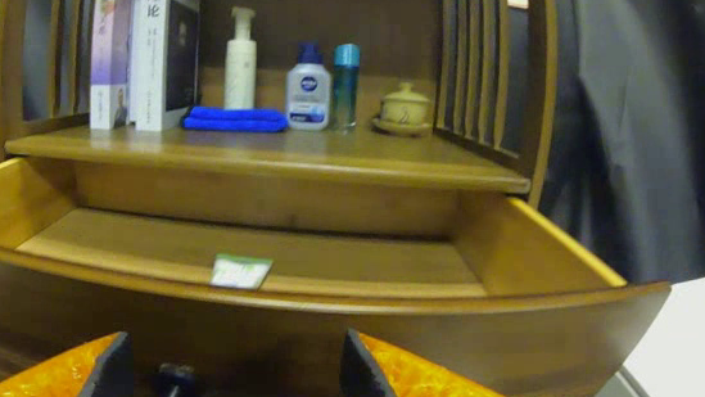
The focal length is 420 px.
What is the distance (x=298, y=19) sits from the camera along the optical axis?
630 mm

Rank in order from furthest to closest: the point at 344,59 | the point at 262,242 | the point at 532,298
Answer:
the point at 344,59 > the point at 262,242 > the point at 532,298

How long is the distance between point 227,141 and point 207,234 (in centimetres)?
12.0

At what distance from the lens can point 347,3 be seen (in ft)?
2.059

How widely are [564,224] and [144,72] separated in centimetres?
109.9

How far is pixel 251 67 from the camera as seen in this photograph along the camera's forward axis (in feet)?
1.829

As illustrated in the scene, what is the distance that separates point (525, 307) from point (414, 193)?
308 mm

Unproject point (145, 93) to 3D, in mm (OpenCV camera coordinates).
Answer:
(-247, -148, 452)

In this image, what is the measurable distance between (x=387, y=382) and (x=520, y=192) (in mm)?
297

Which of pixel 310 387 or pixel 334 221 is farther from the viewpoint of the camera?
pixel 334 221

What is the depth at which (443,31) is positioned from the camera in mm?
622

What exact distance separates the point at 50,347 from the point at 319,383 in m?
0.142

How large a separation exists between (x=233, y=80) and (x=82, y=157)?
0.280m

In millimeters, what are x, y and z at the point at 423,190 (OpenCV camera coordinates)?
(81, -9, 476)

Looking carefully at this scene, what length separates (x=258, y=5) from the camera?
0.617 m

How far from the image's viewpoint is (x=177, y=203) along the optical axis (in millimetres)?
464

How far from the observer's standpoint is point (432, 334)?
17.4 centimetres

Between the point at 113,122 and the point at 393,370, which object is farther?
the point at 113,122

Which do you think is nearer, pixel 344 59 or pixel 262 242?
pixel 262 242

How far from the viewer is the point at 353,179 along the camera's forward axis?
35.4cm

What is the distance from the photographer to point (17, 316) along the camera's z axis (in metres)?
0.160

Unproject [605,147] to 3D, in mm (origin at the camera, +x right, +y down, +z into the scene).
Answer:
(657, -130, 923)

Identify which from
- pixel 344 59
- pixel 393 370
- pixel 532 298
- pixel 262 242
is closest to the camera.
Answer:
pixel 393 370
